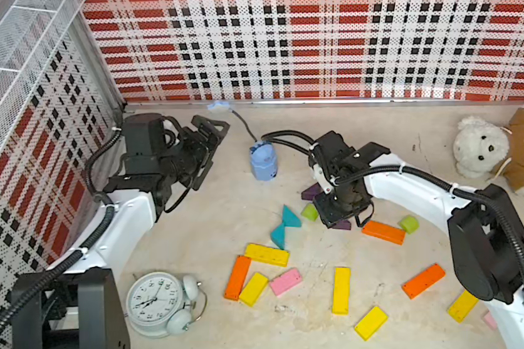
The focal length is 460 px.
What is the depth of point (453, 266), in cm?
60.8
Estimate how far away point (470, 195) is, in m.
0.607
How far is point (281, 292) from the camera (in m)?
0.908
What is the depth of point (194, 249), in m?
0.974
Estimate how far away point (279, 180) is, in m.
1.080
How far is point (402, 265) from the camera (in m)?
0.942
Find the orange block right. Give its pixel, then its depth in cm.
(417, 284), 90.8 cm
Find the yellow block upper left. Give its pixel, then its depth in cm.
(275, 257), 94.2 cm
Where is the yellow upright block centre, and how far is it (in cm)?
(342, 304), 88.1 cm
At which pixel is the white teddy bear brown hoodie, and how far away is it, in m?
(484, 150), 1.030 m
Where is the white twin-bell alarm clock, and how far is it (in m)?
(163, 306), 0.847 m
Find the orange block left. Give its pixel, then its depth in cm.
(241, 268), 93.5 cm
